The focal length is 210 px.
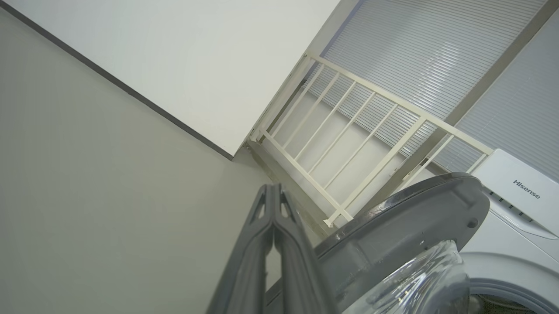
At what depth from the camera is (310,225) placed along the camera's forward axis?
120.2 centimetres

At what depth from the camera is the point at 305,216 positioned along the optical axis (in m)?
1.24

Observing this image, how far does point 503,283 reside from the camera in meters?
0.40

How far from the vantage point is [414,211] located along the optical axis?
215 millimetres

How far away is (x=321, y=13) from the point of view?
1213 mm

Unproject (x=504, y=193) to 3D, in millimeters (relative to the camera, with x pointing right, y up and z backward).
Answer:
(473, -84, -422)

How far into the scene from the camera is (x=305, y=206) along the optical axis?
4.227 ft

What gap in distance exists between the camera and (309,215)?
1.24m

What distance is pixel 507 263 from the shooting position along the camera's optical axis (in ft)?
1.31

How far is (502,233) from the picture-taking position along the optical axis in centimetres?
40.5
